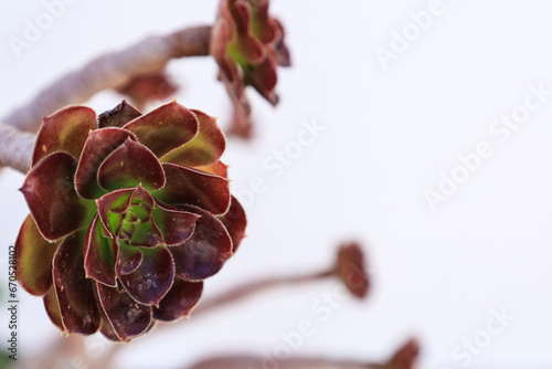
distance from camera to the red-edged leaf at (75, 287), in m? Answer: The distance between the lens and the red-edged leaf at (75, 287) is 0.324 m.
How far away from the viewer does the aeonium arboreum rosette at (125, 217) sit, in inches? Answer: Along the camera's viewing axis, the aeonium arboreum rosette at (125, 217) is 12.8 in out.
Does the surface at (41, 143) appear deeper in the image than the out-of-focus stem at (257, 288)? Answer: No
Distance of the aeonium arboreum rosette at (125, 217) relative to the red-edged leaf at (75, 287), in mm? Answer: Measured point to point, the red-edged leaf at (75, 287) and the aeonium arboreum rosette at (125, 217) are 31 mm apart.
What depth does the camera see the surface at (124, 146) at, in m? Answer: The surface at (124, 146) sits 0.306 m from the camera.
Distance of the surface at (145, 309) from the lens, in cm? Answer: In this image, the depth of the surface at (145, 309) is roughly 32.9 cm.
